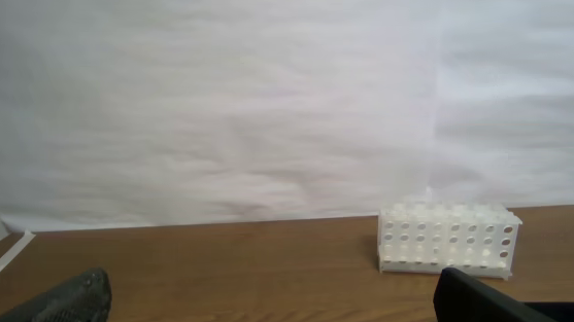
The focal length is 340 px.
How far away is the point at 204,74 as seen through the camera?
607 mm

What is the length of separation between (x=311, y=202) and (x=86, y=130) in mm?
469

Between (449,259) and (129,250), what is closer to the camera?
(449,259)

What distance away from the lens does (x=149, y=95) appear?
0.615 m

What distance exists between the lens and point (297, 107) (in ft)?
2.060

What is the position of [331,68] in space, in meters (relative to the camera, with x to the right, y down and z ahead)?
(0.079, -0.167, 0.609)

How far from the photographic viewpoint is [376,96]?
0.625m

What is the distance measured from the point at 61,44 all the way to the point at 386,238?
0.655m

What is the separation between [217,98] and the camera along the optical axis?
0.620m

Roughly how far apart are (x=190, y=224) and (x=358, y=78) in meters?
0.440

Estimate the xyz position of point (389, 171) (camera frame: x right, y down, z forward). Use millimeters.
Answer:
(200, 20, 667)

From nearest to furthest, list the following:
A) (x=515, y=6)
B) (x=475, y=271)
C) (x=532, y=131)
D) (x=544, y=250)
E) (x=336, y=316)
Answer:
(x=336, y=316) < (x=475, y=271) < (x=544, y=250) < (x=515, y=6) < (x=532, y=131)

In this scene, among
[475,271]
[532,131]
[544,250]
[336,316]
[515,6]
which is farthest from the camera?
[532,131]

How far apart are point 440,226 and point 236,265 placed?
1.038 feet

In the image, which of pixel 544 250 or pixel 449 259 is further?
pixel 544 250

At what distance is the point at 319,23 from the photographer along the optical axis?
1.930 feet

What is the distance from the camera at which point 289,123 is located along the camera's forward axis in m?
0.636

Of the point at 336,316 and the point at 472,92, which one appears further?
the point at 472,92

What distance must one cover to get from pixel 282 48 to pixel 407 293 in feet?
1.448

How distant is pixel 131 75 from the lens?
23.81 inches

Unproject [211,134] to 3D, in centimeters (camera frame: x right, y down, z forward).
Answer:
(-14.5, -5.2, 63.9)

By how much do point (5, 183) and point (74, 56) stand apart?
1.053 ft

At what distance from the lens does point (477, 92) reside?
628mm
